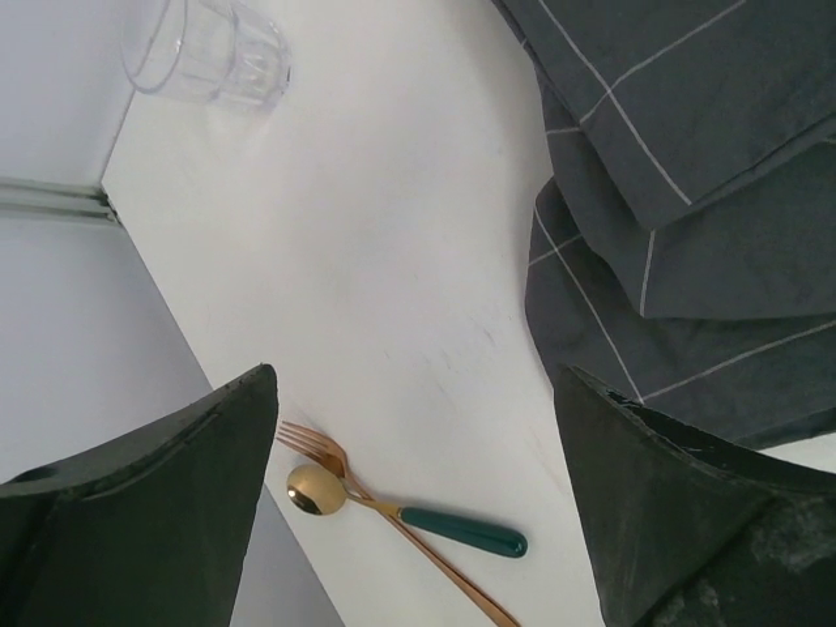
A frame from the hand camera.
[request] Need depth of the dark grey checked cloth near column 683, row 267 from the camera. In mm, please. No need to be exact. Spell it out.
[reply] Two hundred two millimetres.
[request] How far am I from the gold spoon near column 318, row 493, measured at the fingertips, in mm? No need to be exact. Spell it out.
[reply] Two hundred forty-nine millimetres.
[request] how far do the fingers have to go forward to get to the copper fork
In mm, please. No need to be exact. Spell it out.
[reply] Eighty-seven millimetres.
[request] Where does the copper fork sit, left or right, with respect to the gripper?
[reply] Left.
